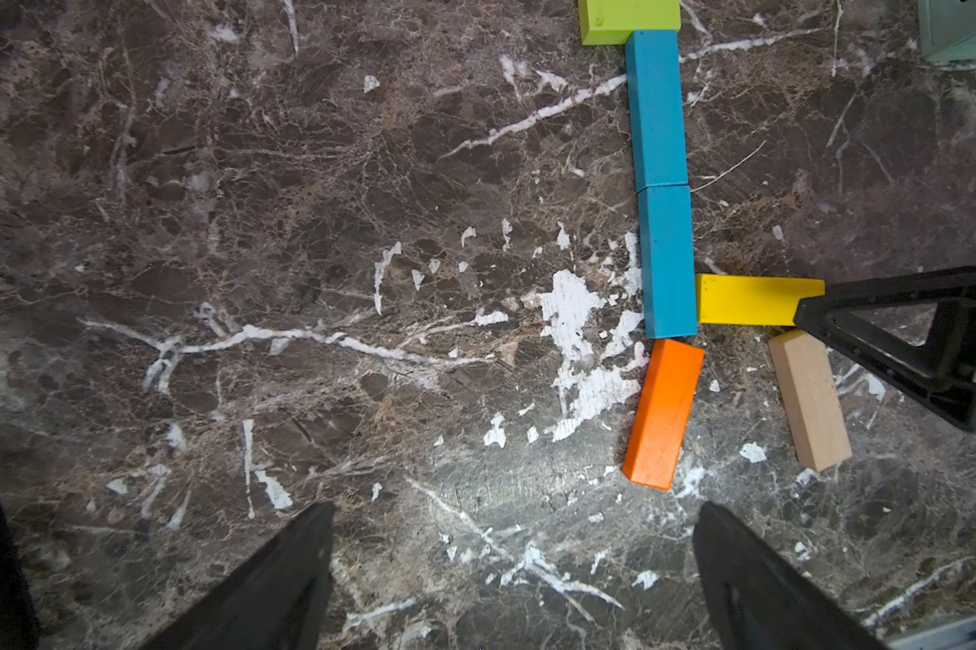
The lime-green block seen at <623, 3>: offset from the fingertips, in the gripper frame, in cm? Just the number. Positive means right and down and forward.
(+6.6, -14.3, +22.4)
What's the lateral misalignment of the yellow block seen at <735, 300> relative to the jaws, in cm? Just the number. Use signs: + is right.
+14.4
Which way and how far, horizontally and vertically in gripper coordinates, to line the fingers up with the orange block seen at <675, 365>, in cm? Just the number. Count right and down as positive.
(+10.4, +5.1)
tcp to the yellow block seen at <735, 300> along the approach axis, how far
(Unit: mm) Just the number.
160
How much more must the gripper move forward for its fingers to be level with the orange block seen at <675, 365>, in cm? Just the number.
14.2
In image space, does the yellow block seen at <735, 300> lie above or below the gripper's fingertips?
above
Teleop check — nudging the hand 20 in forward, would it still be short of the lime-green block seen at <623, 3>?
no
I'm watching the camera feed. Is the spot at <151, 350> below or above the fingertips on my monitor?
above
